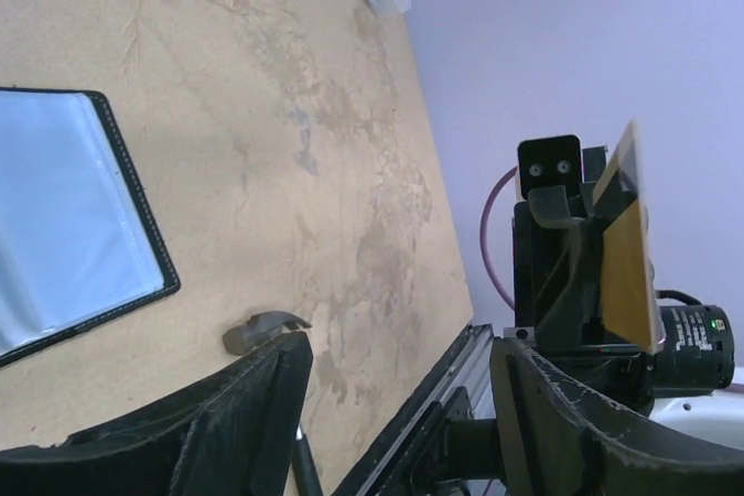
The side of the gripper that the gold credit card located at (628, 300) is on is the right.
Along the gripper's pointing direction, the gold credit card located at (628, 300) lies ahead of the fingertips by 2 centimeters.
